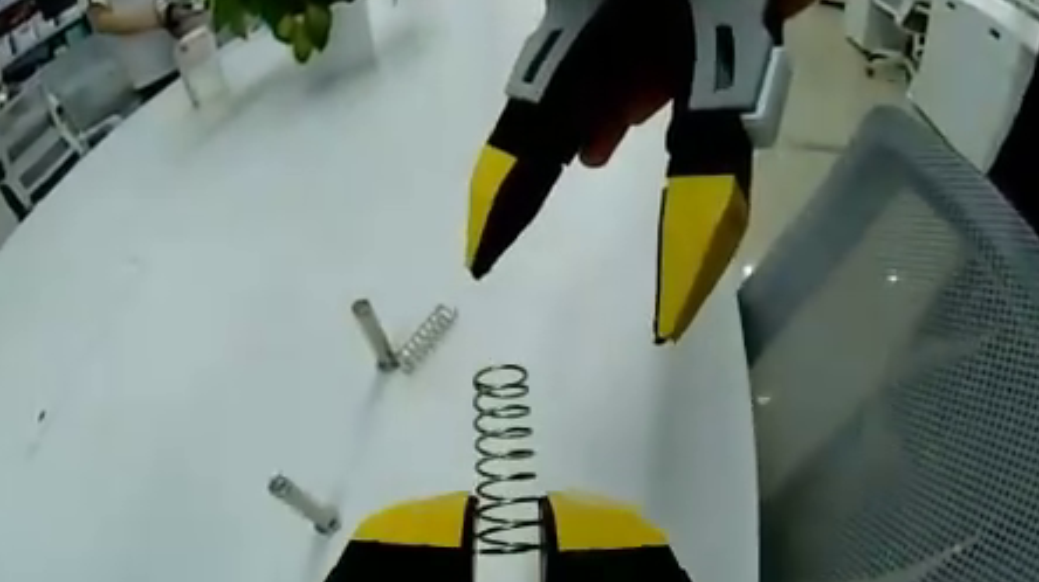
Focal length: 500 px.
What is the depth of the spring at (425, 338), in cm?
33.8
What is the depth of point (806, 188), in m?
1.592
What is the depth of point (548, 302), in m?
0.336
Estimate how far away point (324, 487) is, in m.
0.253
